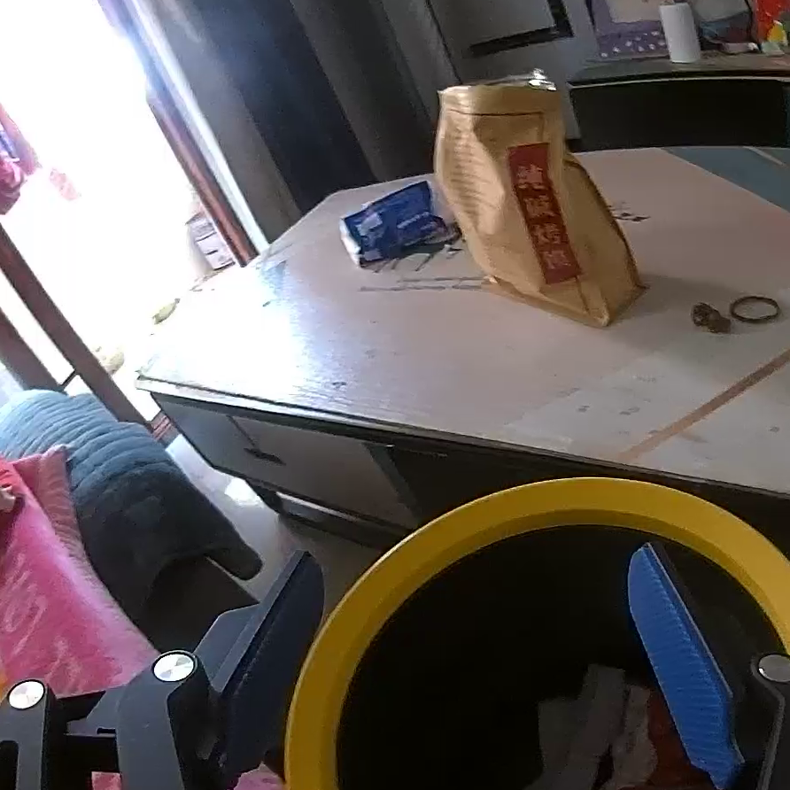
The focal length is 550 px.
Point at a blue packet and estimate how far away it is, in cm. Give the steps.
Position in the image: (392, 226)
Edges: (348, 248), (433, 210)
Span in pixels = sqrt((433 - 348)^2 + (248 - 210)^2) = 93 px
Real span: about 14.7 cm
Depth = focal length * real span / span in pixels = 550 * 14.7 / 93 = 86.9 cm
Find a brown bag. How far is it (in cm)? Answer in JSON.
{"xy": [540, 230], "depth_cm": 47.8}
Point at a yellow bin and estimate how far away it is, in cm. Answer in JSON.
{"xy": [413, 730], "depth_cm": 31.8}
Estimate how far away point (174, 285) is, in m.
2.531
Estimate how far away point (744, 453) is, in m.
0.372
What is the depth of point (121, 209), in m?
1.980
